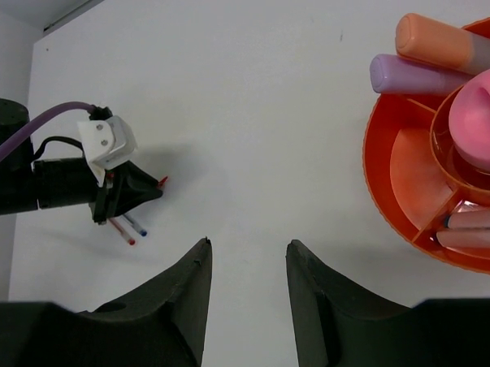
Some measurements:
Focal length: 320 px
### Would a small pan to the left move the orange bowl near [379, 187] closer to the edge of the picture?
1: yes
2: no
1

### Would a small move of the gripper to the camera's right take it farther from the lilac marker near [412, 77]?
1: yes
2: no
2

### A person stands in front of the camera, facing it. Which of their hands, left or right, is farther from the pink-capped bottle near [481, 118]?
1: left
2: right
2

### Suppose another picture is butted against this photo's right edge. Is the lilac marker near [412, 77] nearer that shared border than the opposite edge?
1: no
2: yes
2

